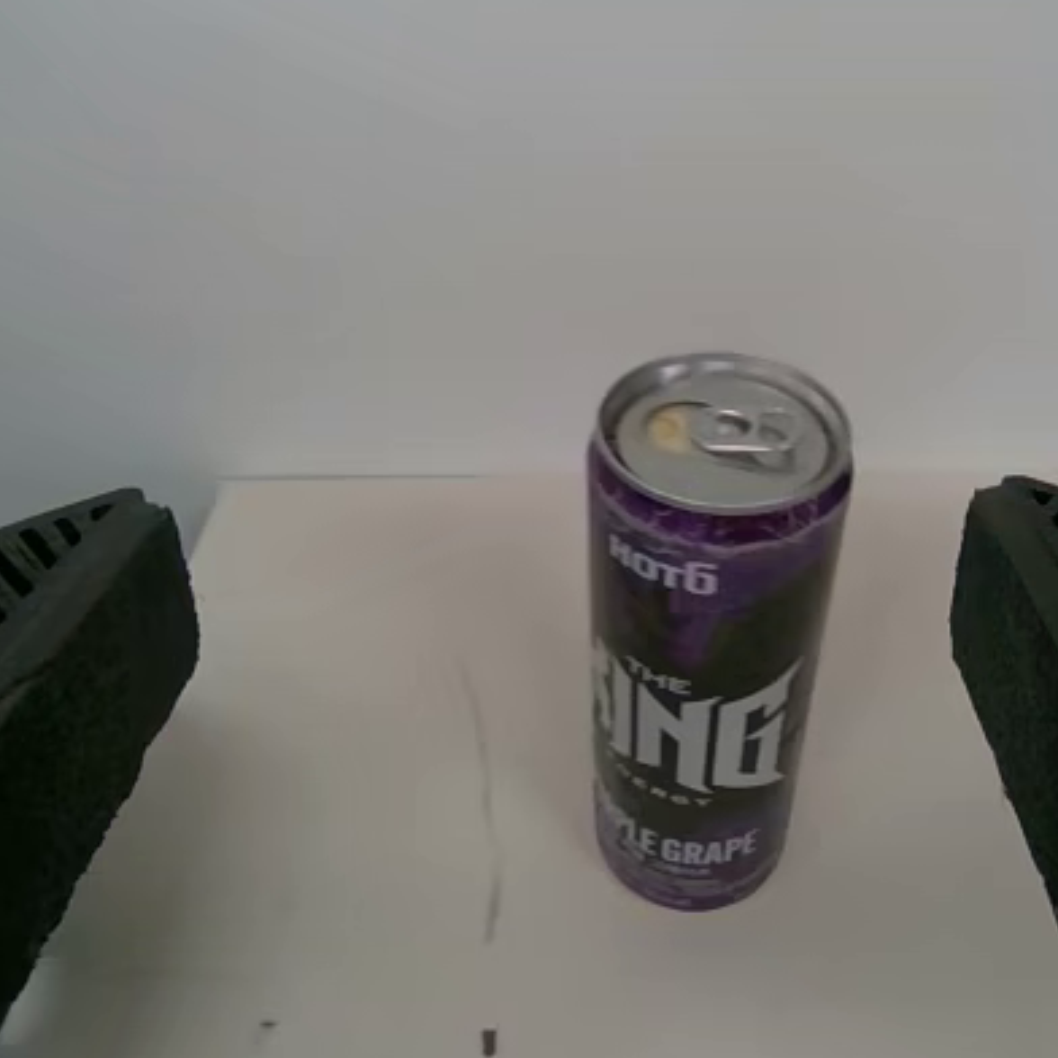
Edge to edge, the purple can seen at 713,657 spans 0.052 metres.
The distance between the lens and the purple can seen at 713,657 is 0.223 metres.
